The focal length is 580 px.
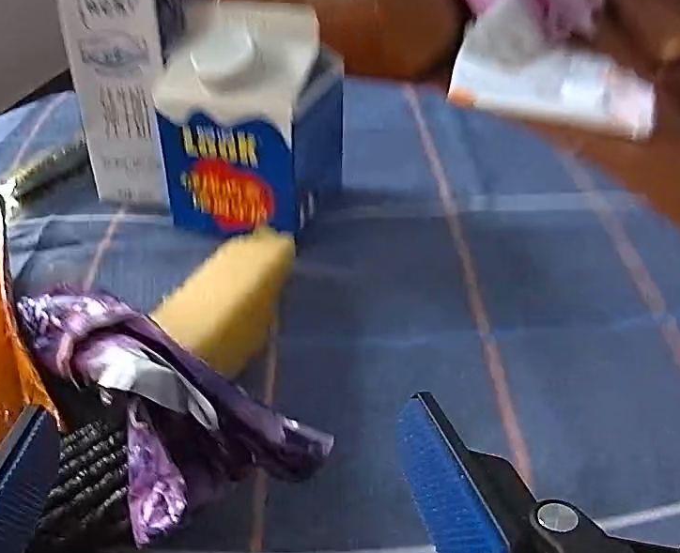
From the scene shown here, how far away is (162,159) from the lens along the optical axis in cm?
28.7

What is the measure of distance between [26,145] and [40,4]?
1745mm

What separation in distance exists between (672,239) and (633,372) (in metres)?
0.11

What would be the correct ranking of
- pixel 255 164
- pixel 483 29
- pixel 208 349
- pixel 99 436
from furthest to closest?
pixel 483 29 > pixel 255 164 > pixel 208 349 > pixel 99 436

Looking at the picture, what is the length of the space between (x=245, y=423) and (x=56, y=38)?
2.11m

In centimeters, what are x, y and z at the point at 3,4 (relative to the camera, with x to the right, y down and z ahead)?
(-104.2, -88.7, 147.5)

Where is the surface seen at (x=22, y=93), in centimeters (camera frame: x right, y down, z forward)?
(-105.6, -62.9, 167.6)

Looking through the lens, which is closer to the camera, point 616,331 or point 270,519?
point 270,519

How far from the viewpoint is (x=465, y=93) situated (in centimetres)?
95.5

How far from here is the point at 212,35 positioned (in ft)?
0.79

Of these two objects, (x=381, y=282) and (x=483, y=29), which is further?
(x=483, y=29)

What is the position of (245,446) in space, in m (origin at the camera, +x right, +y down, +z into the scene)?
(-0.023, 0.043, 0.142)

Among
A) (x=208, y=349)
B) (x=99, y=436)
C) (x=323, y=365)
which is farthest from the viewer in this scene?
(x=323, y=365)

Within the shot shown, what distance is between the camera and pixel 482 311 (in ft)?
0.81

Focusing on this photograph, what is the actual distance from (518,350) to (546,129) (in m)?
0.74

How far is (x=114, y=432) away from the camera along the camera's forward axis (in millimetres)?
159

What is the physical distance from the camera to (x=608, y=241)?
0.926 feet

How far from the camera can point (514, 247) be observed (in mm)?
281

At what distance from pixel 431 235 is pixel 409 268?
29 millimetres

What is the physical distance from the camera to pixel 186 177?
0.27m

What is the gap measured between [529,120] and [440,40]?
304 millimetres

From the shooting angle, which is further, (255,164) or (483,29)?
(483,29)

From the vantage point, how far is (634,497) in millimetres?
174
